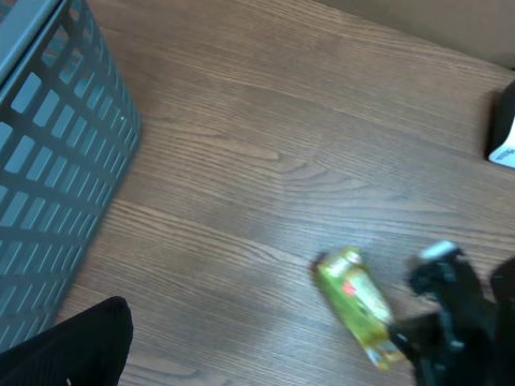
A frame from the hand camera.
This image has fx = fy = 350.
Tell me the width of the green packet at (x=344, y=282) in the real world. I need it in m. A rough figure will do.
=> 0.06
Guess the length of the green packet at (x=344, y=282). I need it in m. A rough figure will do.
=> 0.14
